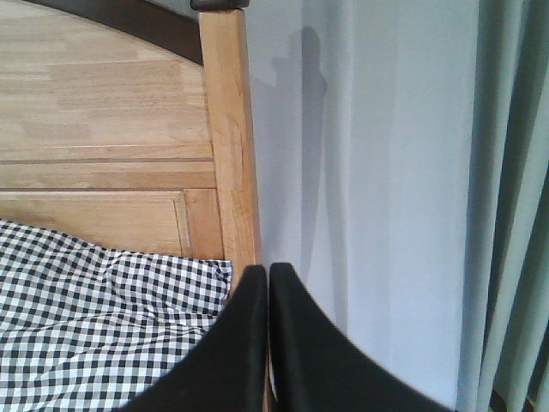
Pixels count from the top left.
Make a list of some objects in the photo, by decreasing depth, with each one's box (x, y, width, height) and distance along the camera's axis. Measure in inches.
light gray curtain: [458, 0, 91, 412]; 36.5 in
light gray curtain: [247, 0, 231, 408]; 28.9 in
wooden bed headboard: [0, 0, 260, 284]; 28.6 in
black and white checkered bedsheet: [0, 220, 232, 192]; 26.0 in

